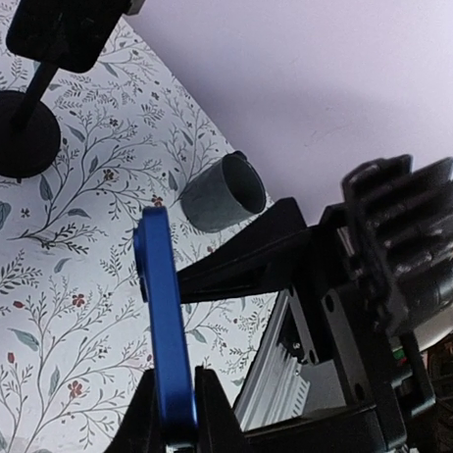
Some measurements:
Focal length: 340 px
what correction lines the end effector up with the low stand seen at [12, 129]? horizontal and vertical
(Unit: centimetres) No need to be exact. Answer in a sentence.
I'd say 18 centimetres left and 3 centimetres up.
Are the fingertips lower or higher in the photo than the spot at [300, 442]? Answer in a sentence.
The fingertips are higher in the photo.
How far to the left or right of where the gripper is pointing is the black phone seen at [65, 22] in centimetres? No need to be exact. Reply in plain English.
8 centimetres left to line up with the black phone seen at [65, 22].
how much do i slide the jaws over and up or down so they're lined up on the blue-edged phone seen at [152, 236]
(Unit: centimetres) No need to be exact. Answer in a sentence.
Move 1 centimetre left and 4 centimetres up to align with the blue-edged phone seen at [152, 236].
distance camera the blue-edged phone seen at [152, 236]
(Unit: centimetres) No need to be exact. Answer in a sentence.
The depth is 9 centimetres.
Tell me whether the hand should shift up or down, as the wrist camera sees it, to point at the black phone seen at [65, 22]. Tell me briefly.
Up from the camera's view.
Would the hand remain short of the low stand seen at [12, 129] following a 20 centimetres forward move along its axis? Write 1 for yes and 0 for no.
1
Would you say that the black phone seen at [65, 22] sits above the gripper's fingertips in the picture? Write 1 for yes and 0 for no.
1.
